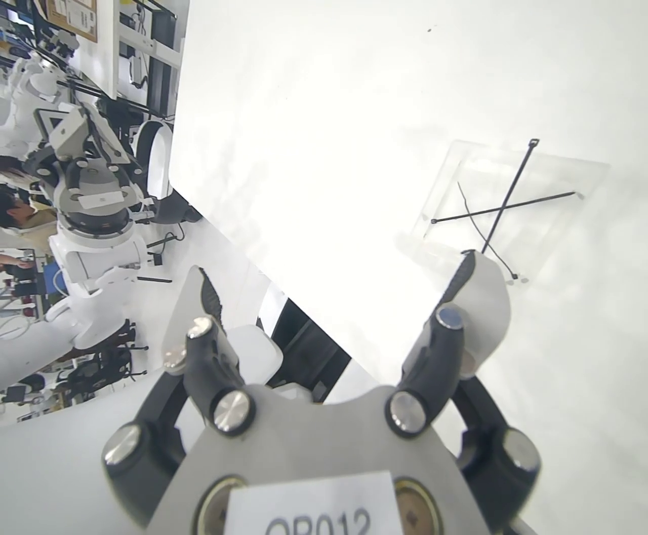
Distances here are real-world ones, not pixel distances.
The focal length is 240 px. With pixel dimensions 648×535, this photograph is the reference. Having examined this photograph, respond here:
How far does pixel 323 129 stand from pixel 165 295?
127.79 inches

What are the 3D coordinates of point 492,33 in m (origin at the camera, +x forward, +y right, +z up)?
(0.191, 0.139, 0.188)

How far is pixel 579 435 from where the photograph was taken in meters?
0.182

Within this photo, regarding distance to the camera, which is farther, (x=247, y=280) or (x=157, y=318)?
(x=157, y=318)

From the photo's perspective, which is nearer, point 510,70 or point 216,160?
point 510,70

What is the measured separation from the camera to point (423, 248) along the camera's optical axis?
9.54 inches

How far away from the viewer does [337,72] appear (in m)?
0.282

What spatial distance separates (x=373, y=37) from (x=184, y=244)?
2.583 meters

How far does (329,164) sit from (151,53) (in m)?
1.569

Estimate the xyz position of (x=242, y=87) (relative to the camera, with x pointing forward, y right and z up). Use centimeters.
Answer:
(39.0, -14.5, 29.0)

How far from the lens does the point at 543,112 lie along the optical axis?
0.587 feet

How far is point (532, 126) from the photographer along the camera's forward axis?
0.602 ft

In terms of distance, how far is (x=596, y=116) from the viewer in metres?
0.162

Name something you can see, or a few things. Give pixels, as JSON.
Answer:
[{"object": "clear shallow plastic tray", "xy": [586, 167]}]

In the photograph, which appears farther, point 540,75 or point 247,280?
point 247,280

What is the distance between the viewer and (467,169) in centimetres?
21.3

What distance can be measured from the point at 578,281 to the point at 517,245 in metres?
0.046

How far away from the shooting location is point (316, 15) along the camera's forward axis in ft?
0.954
